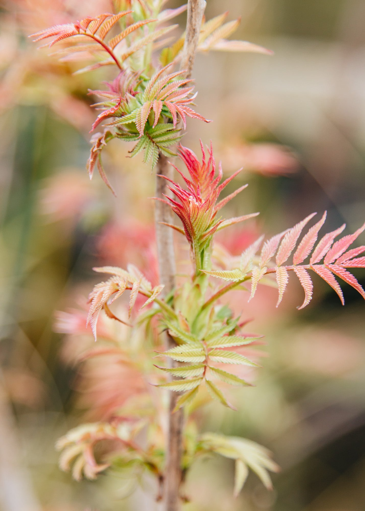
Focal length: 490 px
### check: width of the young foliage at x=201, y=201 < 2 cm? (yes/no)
no

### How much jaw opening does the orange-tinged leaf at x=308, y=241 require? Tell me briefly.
About 0.6 cm.

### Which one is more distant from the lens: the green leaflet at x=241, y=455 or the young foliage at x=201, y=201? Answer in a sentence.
The farther one is the green leaflet.

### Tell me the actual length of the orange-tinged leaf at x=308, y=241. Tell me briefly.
Roughly 2.8 cm.

